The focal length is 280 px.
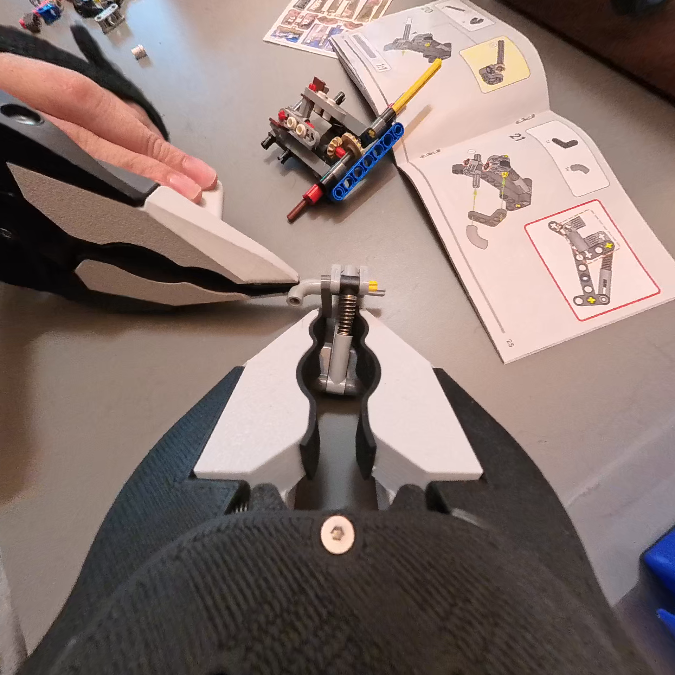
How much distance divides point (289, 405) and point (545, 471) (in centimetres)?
12.5

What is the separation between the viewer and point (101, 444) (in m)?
0.149

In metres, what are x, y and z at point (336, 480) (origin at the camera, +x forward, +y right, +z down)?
(0.135, 0.000, 0.068)

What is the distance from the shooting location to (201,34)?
232 millimetres

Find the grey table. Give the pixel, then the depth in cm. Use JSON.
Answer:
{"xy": [109, 383], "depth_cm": 15.7}

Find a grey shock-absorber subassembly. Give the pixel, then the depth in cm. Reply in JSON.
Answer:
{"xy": [345, 307], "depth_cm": 11.9}

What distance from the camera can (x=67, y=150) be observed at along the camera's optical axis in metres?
0.091

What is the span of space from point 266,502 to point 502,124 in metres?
0.240

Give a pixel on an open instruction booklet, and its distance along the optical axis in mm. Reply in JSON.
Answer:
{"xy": [511, 182], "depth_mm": 163}

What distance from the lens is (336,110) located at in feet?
0.537

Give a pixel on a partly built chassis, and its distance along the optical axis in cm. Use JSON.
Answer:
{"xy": [328, 146], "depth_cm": 17.1}

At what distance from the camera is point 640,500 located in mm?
122

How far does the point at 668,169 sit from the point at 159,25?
1.272 ft

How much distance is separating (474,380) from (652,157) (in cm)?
17.3

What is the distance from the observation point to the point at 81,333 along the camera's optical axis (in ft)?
0.550

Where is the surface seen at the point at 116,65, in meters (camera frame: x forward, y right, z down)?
(0.229, -0.178, -0.220)

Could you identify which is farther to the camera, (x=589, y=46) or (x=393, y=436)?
(x=589, y=46)

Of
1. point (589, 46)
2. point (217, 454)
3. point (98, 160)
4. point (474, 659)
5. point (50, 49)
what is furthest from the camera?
point (589, 46)

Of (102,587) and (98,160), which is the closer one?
(102,587)

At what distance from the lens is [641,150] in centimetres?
16.7

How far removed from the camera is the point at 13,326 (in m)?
0.172

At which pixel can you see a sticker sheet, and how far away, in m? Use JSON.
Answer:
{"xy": [321, 25], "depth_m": 0.222}
